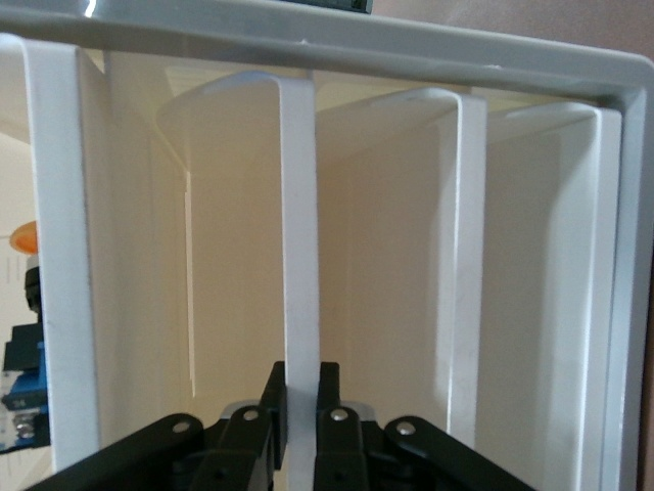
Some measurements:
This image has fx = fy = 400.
<question>distance from camera to the drawer near (298, 257), in meters? Tell me briefly.</question>
<answer>0.133 metres from the camera.</answer>
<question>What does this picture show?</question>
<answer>It shows a black gripper with its fingers around the edge of a white panel in a row of white compartments set in a grey frame.</answer>
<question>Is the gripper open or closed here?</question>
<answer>Nearly closed, around a white panel edge</answer>
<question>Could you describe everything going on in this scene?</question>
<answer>A black gripper reaches up from the bottom of the view, with its fingers on either side of a white panel edge. Several white panels with curved tops form a row of compartments inside a light grey frame. At the left edge, part of a rounded orange object and some blue and black items can be seen.</answer>
<question>I'm trying to figure out if the surface at (511, 393) or the surface at (61, 451) is closer to the camera. Which? Tell me briefly.</question>
<answer>That would be the surface at (61, 451).</answer>
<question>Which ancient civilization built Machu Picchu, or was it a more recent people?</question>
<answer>Machu Picchu was built by the Inca in the 15th century, so it isn't truly ancient.</answer>
